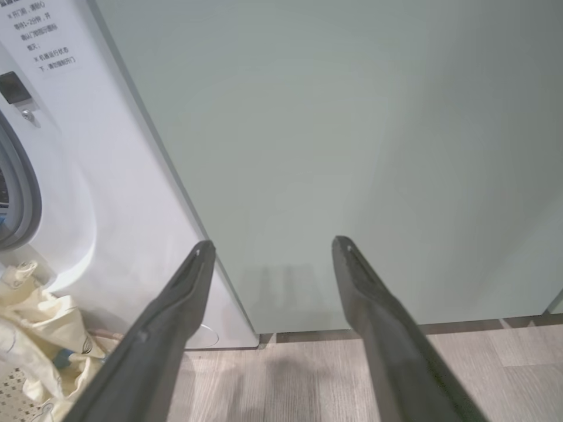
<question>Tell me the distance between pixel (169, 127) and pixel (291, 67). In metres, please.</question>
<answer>0.100m</answer>
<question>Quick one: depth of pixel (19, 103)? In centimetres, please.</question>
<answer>22.0cm</answer>
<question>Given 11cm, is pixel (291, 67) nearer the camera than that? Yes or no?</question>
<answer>no</answer>
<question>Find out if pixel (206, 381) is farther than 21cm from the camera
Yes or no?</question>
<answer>yes</answer>
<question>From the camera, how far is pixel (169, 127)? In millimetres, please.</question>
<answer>214mm</answer>
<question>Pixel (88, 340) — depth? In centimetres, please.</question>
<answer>40.9cm</answer>
